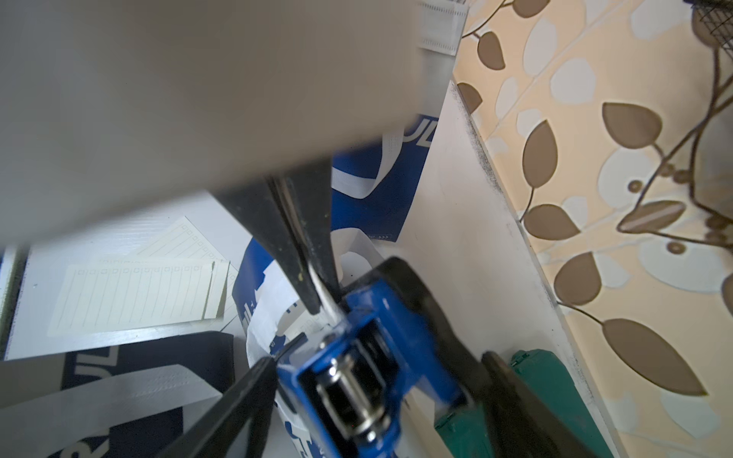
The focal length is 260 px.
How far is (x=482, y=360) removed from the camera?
83 mm

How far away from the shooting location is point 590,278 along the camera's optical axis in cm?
42.8

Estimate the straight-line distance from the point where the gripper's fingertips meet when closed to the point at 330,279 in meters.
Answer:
0.036

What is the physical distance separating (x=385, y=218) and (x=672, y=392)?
465 millimetres

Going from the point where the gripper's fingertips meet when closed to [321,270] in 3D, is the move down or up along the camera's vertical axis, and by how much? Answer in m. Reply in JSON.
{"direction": "up", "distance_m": 0.034}

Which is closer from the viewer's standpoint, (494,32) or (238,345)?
(238,345)

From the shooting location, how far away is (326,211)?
0.094 metres

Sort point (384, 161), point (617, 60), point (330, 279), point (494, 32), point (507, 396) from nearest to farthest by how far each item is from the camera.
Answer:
point (507, 396)
point (330, 279)
point (384, 161)
point (617, 60)
point (494, 32)

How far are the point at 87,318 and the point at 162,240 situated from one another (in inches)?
3.79

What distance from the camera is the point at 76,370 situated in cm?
13.6

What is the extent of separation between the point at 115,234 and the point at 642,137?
2.273 feet

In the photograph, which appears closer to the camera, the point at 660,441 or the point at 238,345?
the point at 238,345

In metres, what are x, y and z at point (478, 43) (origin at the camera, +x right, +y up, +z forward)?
(0.242, 0.388, 0.590)

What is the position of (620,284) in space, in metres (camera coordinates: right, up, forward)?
(0.379, -0.087, 0.393)

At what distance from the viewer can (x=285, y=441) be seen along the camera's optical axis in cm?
27.5

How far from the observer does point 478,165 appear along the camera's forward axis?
52.9cm

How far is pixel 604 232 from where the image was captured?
39.9 cm

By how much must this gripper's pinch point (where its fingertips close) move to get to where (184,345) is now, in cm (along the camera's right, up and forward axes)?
(-14.5, -3.6, 10.2)

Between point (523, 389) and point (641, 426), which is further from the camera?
point (641, 426)

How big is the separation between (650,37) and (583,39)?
86 mm

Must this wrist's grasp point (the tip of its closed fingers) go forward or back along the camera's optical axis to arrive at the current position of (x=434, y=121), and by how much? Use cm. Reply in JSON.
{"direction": "forward", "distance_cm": 16.2}

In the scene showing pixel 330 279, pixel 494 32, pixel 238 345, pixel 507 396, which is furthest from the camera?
pixel 494 32

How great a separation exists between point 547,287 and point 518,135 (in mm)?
281

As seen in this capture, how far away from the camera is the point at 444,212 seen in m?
0.467

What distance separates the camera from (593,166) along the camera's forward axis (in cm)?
40.3

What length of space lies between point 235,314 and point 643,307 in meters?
0.564

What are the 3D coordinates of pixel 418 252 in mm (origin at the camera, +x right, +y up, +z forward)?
(76, -43, 418)
